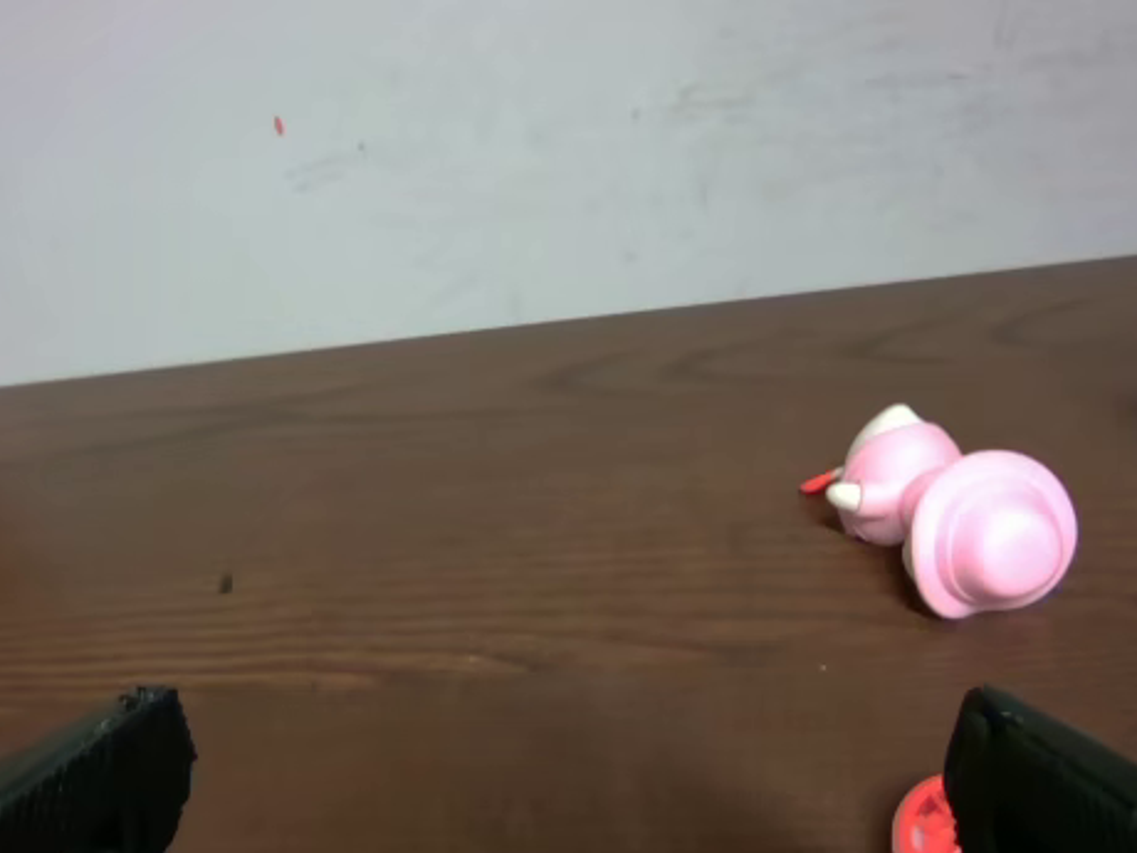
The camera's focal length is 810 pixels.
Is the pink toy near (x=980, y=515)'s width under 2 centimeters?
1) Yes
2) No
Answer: 2)
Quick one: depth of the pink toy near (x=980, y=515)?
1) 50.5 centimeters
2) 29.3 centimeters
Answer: 2)
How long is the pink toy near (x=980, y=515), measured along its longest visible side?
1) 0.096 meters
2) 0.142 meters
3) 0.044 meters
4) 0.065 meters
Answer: 1)
